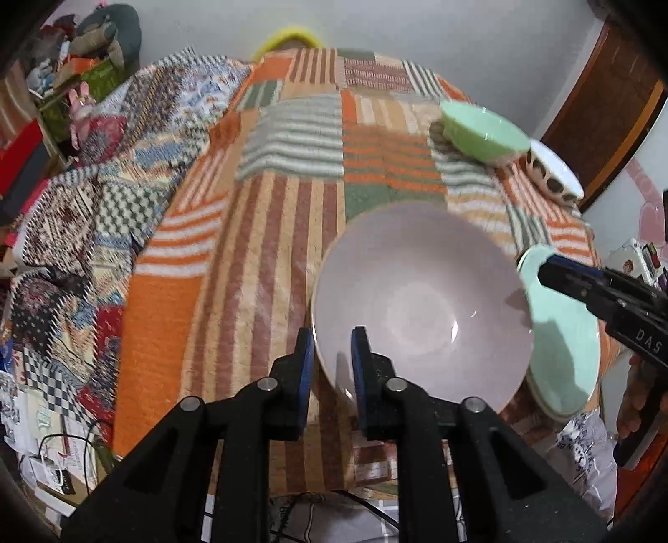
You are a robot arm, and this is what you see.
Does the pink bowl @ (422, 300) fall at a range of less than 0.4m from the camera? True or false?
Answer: True.
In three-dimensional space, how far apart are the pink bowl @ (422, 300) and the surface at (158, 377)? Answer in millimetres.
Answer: 208mm.
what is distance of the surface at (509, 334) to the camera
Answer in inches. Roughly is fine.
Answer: 6in.
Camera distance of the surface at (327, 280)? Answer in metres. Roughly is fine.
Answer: 0.15m.
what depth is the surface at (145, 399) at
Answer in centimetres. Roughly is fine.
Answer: 14cm.
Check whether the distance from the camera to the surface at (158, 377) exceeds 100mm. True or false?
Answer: True.
